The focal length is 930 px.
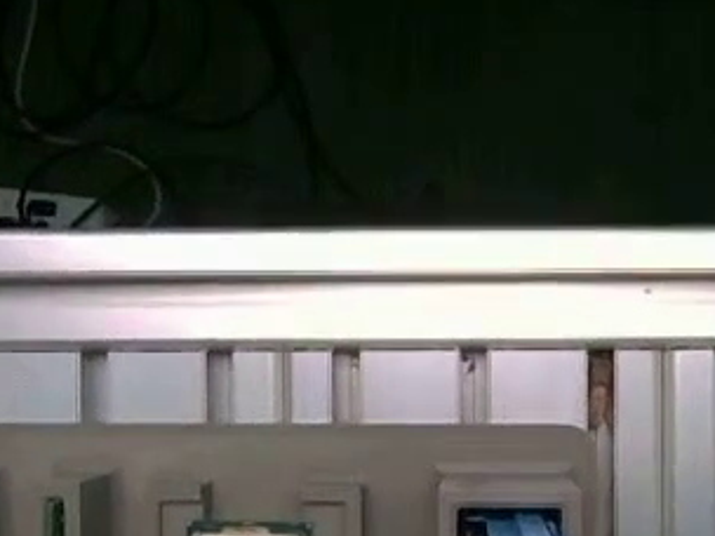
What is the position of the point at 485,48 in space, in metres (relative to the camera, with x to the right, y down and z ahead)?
(0.156, -0.262, 1.135)

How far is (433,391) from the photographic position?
0.289 m

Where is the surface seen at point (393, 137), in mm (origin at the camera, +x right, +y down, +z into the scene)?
(46, -155, 1140)

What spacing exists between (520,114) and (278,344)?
878mm

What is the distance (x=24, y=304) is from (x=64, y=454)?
1.98 inches

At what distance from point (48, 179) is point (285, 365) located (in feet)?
3.211

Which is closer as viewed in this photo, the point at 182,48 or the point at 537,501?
the point at 537,501

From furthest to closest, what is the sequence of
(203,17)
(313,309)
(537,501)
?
1. (203,17)
2. (313,309)
3. (537,501)

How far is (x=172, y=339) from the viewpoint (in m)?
0.302

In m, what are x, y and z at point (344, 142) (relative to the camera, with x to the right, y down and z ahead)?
(-0.012, -0.149, 1.148)

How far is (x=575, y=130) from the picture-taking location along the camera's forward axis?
111.2 cm

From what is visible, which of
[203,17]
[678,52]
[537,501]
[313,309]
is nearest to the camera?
[537,501]

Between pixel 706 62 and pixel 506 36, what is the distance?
9.53 inches

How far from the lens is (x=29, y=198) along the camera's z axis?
1.180m

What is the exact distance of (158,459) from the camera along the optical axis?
0.289 m

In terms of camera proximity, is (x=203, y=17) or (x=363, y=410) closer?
(x=363, y=410)

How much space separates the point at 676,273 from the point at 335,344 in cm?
10.9

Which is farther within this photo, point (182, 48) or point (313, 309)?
point (182, 48)

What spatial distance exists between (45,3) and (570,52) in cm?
64.2

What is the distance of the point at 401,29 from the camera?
1.152 m

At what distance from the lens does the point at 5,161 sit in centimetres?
121.4

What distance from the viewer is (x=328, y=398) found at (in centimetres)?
29.4

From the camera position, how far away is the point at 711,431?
0.277m
